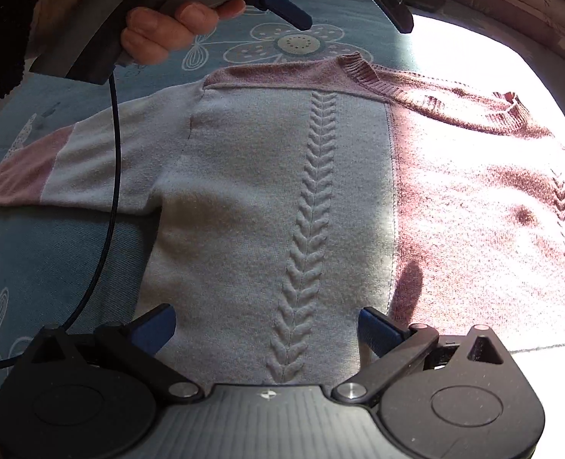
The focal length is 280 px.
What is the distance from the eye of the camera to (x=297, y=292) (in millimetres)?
159

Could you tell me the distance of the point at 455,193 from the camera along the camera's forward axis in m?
0.18

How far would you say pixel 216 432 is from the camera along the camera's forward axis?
0.04 m

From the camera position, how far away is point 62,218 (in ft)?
0.69

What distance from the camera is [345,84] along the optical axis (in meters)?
0.25

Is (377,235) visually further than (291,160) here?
No

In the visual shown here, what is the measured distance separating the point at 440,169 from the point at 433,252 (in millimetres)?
71

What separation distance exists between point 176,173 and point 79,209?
10.8cm

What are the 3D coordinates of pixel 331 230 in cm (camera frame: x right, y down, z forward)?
(3.0, 0.1, 17.4)

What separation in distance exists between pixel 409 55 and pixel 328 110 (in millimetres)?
175

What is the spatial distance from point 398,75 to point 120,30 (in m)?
0.26

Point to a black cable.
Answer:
[117, 158]

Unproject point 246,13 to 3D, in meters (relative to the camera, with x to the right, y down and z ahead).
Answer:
(-0.053, -0.351, 0.362)

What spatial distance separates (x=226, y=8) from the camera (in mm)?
131

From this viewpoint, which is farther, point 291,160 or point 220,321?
point 291,160

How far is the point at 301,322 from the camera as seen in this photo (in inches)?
5.93

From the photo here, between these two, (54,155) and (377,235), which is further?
(54,155)

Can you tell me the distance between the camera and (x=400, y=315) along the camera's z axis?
14.7 cm
